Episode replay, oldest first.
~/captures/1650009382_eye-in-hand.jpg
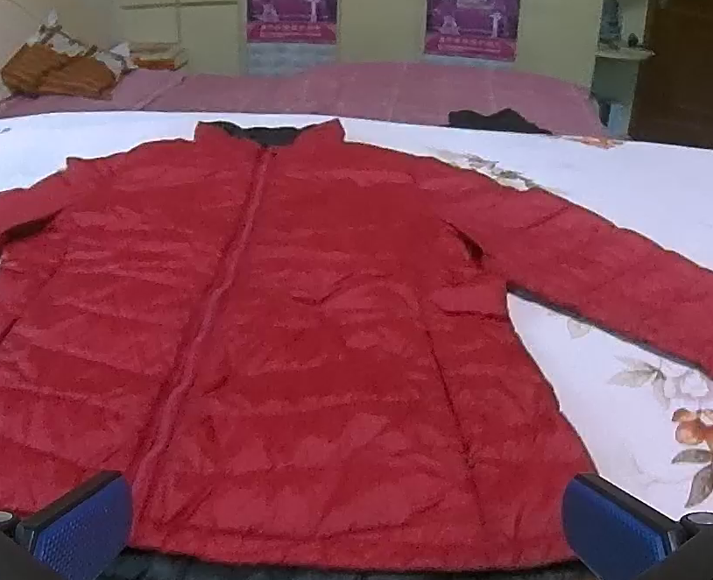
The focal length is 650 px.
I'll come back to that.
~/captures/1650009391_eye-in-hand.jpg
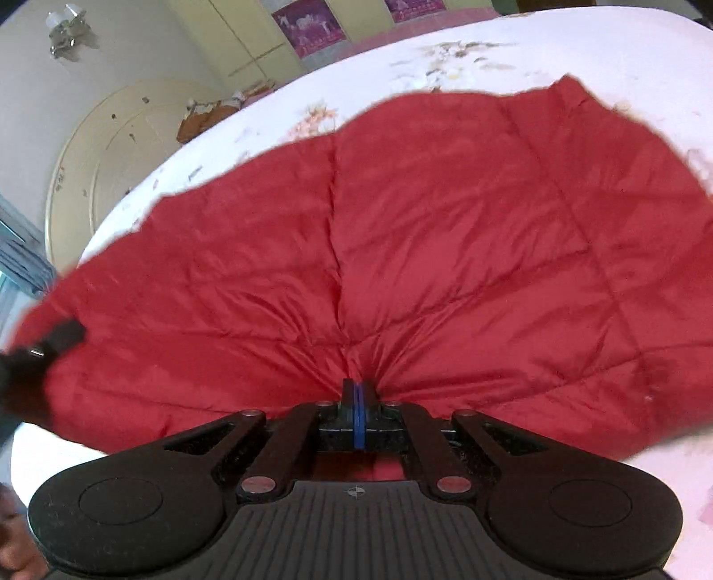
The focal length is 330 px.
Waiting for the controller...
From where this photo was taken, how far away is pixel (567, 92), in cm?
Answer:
23.1
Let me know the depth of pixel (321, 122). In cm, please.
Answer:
41.3
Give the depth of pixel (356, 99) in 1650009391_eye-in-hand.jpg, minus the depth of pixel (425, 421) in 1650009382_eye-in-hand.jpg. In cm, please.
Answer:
8.7
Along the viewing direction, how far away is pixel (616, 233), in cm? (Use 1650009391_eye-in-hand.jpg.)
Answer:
15.9
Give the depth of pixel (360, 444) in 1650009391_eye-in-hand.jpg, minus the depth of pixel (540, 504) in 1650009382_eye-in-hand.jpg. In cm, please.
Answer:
-18.3
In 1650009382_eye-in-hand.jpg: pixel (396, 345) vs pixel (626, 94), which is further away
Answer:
pixel (626, 94)
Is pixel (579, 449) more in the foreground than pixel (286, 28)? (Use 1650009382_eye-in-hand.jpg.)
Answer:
yep
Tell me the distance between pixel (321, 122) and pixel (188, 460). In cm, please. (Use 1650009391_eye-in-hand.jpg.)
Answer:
46.0
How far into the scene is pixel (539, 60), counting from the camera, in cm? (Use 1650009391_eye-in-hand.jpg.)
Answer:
29.8
